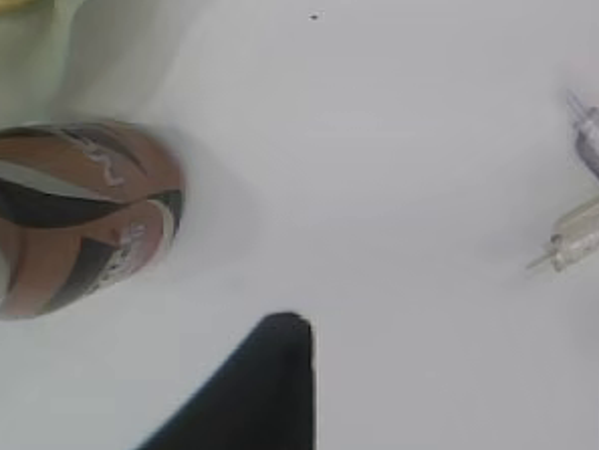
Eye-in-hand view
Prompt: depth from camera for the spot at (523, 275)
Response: Estimated at 35.8 cm.

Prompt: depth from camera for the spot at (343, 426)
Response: Estimated at 38.0 cm.

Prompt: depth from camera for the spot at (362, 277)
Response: Estimated at 37.1 cm.

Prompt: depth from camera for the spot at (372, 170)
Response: Estimated at 36.5 cm.

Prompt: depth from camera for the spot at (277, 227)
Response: Estimated at 37.6 cm.

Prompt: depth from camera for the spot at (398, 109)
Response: Estimated at 36.1 cm.

